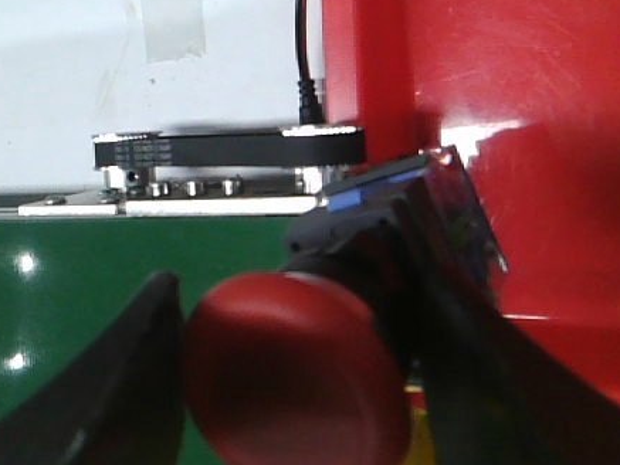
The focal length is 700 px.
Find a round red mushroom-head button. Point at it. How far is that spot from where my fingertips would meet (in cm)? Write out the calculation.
Where the fingertips would meet: pixel (312, 324), depth: about 11.7 cm
Round red mushroom-head button: pixel (294, 382), depth: about 9.2 cm
Forward = object depth - fingertip depth = 9.2 - 11.7 = -2.5 cm
Right of the fingertips: about -0.3 cm
Down from the fingertips: about 0.1 cm
Distance = sqrt(forward^2 + right^2 + down^2) = sqrt((-2.5)^2 + (-0.3)^2 + 0.1^2) = 2.5 cm
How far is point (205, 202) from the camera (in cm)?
22.0
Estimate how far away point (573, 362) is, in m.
0.223
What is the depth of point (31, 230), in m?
0.248
